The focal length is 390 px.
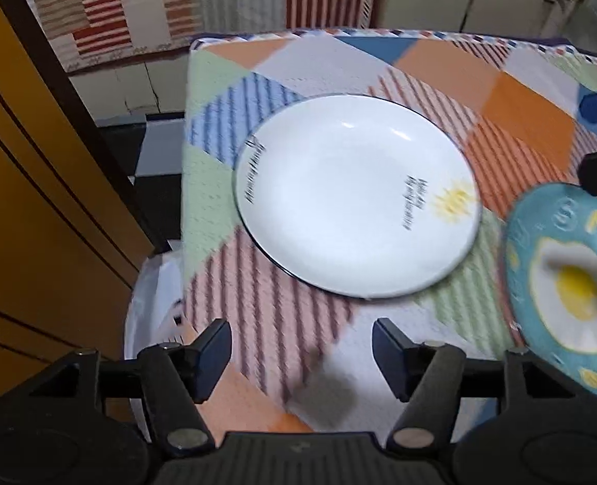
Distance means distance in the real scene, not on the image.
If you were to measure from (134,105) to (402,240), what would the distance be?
1317mm

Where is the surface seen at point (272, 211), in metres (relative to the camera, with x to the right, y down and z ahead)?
(-0.021, -0.025, 0.306)

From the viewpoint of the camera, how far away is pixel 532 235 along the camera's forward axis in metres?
0.289

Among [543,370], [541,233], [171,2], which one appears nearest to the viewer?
[543,370]

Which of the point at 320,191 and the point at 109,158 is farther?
the point at 109,158

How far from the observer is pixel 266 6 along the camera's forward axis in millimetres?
1044

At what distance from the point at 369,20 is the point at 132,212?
103.2cm

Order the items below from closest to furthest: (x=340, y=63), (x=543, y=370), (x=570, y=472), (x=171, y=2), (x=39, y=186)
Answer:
(x=570, y=472) → (x=543, y=370) → (x=39, y=186) → (x=340, y=63) → (x=171, y=2)

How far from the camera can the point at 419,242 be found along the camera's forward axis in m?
0.298

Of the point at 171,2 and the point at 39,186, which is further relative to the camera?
the point at 171,2

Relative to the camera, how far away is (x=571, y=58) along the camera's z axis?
0.475 m

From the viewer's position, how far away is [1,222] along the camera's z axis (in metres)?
0.292

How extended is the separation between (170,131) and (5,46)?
1.143 metres

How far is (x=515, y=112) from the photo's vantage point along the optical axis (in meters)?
0.397

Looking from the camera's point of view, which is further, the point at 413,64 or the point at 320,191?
the point at 413,64

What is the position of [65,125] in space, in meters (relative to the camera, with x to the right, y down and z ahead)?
(-0.268, -0.133, 0.372)

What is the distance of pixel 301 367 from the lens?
0.261m

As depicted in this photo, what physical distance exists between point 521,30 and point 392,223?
143.7 centimetres

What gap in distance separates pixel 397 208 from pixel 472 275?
3.34 inches

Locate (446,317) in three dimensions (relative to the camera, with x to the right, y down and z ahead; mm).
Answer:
(114, 58, 279)

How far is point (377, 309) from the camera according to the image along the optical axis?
0.924ft

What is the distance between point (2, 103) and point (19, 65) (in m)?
0.045

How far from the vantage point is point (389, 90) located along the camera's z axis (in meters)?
0.401
